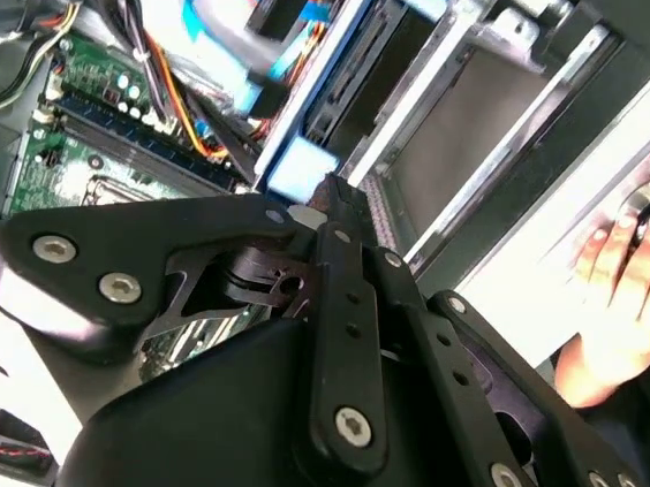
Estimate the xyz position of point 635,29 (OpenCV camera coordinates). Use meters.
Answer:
(0.106, -0.073, 0.157)

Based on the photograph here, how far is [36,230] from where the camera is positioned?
71 mm

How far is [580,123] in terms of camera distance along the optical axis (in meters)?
0.174

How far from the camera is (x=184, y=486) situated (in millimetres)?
54

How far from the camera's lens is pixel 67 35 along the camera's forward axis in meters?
0.294

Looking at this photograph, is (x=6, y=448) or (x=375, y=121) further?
(x=6, y=448)

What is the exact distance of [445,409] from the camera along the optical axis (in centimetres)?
7.8

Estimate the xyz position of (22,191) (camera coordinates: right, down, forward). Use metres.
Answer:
(-0.243, -0.042, 0.352)

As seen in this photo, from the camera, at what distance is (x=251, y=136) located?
28.3cm

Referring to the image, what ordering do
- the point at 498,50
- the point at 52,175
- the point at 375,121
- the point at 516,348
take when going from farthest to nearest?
1. the point at 516,348
2. the point at 52,175
3. the point at 498,50
4. the point at 375,121

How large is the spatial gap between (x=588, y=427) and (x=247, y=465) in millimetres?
75

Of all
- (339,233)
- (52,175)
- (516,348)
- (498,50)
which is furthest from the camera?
(516,348)

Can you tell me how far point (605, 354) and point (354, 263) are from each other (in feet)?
1.430

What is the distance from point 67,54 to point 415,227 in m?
0.261

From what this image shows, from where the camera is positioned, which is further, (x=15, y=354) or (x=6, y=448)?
(x=6, y=448)

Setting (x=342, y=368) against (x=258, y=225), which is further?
(x=258, y=225)

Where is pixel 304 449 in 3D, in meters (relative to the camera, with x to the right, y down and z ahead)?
(-0.003, 0.028, 0.062)

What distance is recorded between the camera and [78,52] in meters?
0.301

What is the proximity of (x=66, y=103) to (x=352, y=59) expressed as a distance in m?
0.218

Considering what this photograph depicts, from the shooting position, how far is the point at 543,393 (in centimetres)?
10.1

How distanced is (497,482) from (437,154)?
0.243 m

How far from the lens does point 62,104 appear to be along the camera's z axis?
294 millimetres

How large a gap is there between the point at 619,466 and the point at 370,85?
14.9cm
